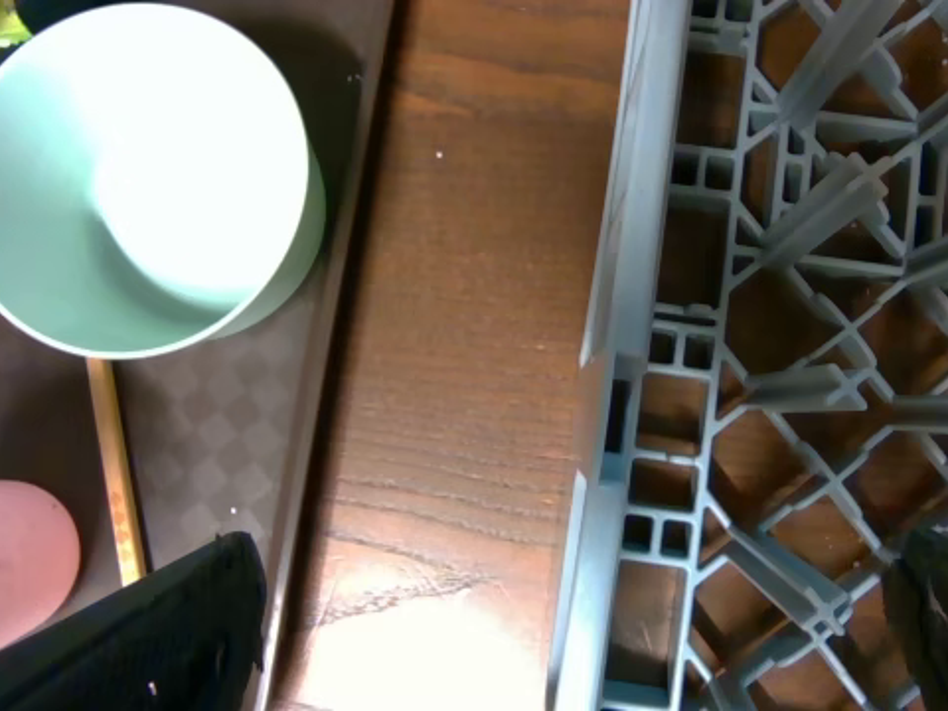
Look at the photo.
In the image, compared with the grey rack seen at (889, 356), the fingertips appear lower.
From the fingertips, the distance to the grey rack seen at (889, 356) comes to 19.8 cm.
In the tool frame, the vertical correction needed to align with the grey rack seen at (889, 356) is 3.2 cm down.
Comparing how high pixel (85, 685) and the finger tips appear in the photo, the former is lower.
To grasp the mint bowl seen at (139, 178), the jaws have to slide left.
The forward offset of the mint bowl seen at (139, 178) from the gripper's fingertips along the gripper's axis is 18.6 cm.
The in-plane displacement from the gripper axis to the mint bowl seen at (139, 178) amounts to 17.2 cm left and 2.9 cm up.
